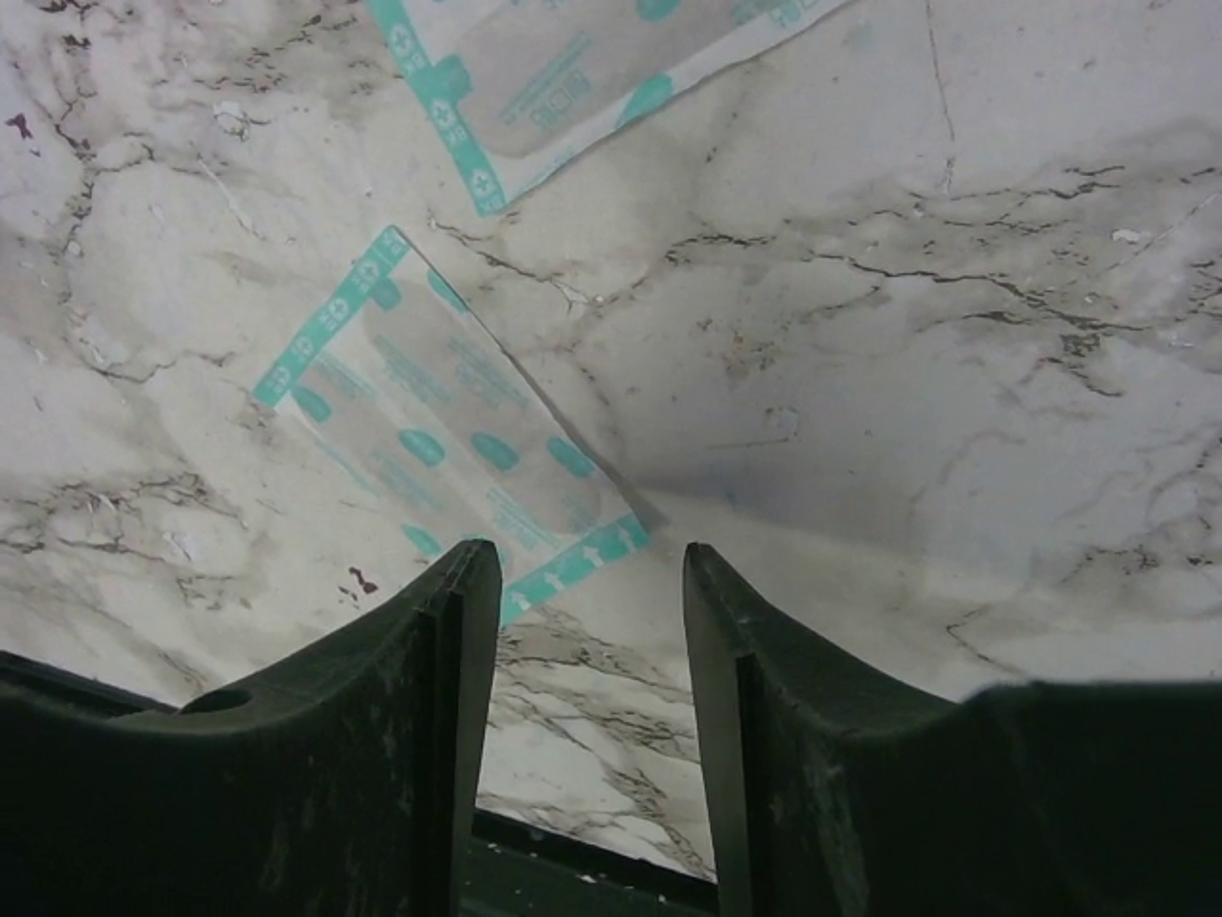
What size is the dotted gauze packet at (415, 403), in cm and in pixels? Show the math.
True size ≈ 9.0 cm
Edges: (321, 307), (585, 578)
Size in the image = sqrt((585 - 321)^2 + (578 - 307)^2) = 378 px
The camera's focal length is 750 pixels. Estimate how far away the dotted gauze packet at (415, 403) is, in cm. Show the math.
Depth = focal length * true size / size in the image = 750 * 9.0 / 378 = 17.9 cm
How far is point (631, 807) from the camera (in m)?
0.229
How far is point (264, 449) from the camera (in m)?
0.202
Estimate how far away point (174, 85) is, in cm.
15.5
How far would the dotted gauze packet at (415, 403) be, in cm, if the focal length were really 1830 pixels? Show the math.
Depth = focal length * true size / size in the image = 1830 * 9.0 / 378 = 43.6 cm
